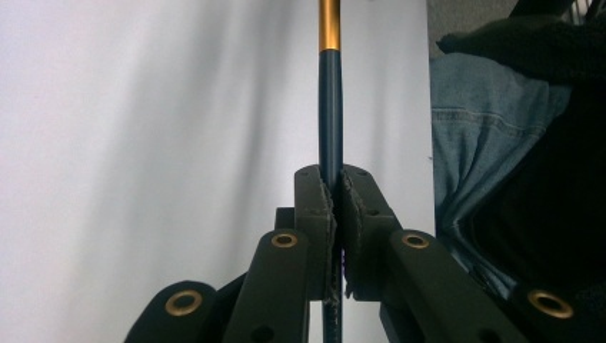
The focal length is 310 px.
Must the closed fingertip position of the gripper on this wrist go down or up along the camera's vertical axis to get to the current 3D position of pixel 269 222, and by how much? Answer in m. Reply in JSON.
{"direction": "down", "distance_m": 0.023}

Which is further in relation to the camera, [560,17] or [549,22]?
[560,17]

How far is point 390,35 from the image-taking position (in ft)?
0.762

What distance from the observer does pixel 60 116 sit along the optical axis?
7.86 inches

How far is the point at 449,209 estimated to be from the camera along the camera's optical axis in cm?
31.4

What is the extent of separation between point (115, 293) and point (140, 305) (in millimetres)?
16

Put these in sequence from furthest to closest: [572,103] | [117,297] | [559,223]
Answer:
[572,103] → [559,223] → [117,297]

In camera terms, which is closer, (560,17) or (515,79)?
(515,79)

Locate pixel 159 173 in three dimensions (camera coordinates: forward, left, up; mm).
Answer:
(193, 90, -1)

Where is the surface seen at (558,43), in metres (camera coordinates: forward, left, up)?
(0.304, -0.252, 0.127)

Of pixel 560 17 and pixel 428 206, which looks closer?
pixel 428 206

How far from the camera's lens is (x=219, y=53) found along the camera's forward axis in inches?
8.64

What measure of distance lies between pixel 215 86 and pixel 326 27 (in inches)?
5.48

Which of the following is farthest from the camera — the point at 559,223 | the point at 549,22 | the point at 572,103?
the point at 549,22

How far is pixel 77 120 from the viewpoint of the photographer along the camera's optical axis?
0.199 meters

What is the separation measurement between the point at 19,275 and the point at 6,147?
0.261ft

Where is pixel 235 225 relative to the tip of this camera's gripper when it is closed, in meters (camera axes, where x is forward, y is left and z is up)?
(0.073, 0.051, -0.025)

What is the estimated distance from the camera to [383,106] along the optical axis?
215mm

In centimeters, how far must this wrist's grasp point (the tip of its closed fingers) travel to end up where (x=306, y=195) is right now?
2.6

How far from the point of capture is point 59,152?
0.193 metres

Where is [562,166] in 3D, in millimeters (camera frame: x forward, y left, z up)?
(261, -219, 4)

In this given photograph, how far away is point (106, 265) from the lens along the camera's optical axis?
0.176m

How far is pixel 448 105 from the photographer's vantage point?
30.0 centimetres

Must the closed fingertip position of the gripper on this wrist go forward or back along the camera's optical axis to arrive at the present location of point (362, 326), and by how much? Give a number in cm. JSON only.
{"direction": "forward", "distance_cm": 6.0}

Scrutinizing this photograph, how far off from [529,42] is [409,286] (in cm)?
37.5

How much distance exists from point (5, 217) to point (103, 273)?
0.068 metres

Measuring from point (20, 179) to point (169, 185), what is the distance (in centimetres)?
8.9
